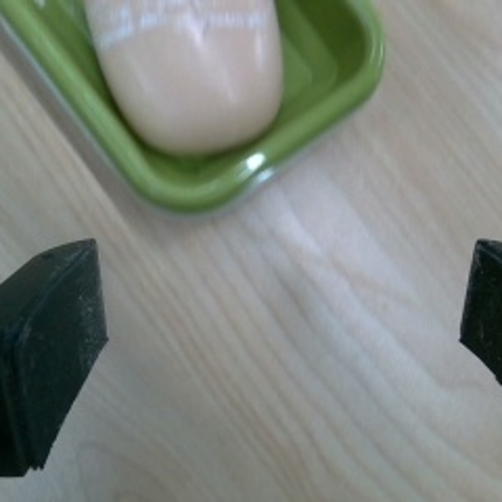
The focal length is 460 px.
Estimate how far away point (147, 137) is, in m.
0.14
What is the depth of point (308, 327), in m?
0.17
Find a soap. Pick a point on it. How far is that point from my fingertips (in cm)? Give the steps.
Where the fingertips would meet: pixel (294, 277), depth ≈ 11.2 cm
Soap: pixel (187, 51), depth ≈ 13.2 cm
Ahead = object depth - fingertip depth = 13.2 - 11.2 = 2.0 cm
Right of the fingertips ≈ -3.0 cm
Down from the fingertips ≈ -6.5 cm
Straight-line distance = sqrt(ahead^2 + right^2 + down^2) = sqrt(2.0^2 + (-3.0)^2 + (-6.5)^2) = 7.4 cm
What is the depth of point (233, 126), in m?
0.14
